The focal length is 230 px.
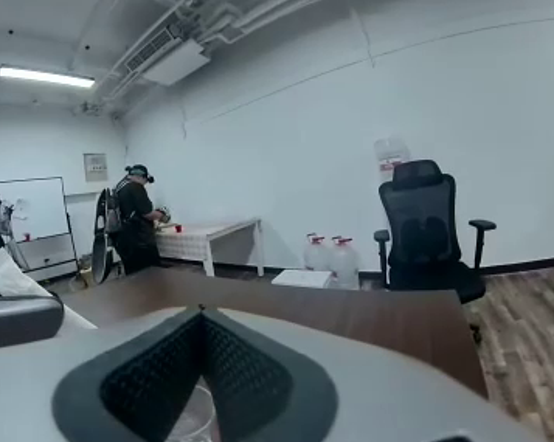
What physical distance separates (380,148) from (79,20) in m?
4.04

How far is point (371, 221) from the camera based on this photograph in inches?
103.10

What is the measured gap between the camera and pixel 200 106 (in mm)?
3300

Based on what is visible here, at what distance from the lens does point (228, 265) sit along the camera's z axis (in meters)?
3.63

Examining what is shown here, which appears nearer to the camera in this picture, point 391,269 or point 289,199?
point 391,269

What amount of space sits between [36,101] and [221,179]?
11.909ft

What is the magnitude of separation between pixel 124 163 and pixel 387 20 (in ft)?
17.45

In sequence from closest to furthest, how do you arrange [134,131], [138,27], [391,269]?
1. [391,269]
2. [138,27]
3. [134,131]

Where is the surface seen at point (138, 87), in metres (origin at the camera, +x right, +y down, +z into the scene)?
(-2.699, -2.788, 3.782)

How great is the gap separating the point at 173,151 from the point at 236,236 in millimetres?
1918

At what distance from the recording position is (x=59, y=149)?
10.045ft

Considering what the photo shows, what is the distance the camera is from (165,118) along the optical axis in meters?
3.68

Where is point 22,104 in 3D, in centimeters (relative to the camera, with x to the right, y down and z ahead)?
(-442.4, -210.7, 227.0)

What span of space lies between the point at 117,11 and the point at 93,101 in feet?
6.94

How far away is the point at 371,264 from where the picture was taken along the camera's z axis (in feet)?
8.90

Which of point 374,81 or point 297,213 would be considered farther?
point 297,213

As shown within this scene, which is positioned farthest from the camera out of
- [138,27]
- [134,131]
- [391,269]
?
[134,131]

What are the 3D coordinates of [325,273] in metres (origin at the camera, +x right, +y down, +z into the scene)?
(0.497, 0.533, 2.473)

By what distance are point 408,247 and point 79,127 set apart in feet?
18.22

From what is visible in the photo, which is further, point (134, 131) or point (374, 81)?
point (134, 131)

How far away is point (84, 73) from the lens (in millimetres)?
2535

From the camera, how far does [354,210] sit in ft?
8.78

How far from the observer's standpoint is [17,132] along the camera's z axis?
2.29 meters
